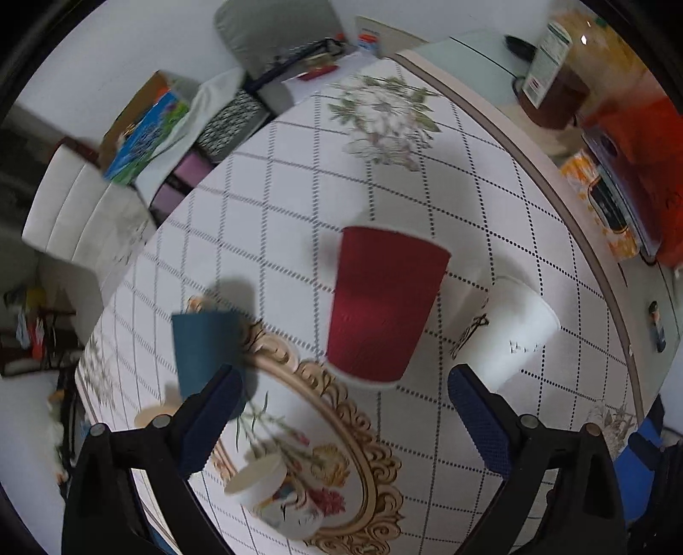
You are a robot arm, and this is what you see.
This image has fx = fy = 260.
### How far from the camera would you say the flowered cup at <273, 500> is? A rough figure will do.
Roughly 7 in.

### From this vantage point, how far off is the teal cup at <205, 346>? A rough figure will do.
Roughly 8 in.

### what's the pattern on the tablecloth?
It has a grid of dark dotted lines on white, plus flowers and an ornate gold-brown scroll border.

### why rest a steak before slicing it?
Resting lets the juices settle back into the meat so less runs out when you cut it.

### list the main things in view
Red, teal and white cups, a patterned tablecloth, a black gripper, chairs, a bottle of brown liquid and some packages.

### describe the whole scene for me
A two-fingered black gripper is above a table with a white, grid-patterned cover and floral decorations. Several cups are on it, including red, teal and white ones, mostly upside down or tipped over. Chairs and assorted household clutter are around the edges.

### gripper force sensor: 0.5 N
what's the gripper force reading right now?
The gripper force sensor reads 0.5 N.

